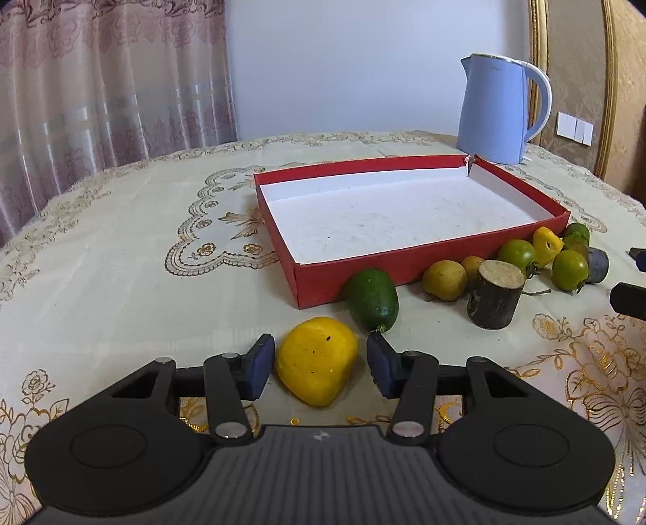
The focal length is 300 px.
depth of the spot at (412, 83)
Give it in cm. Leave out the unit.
105.4
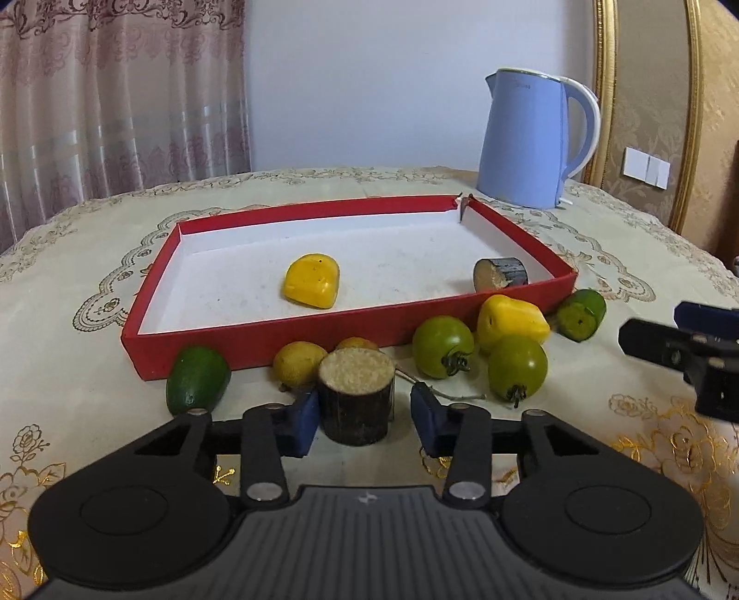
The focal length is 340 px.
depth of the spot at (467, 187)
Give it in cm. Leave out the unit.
55.7
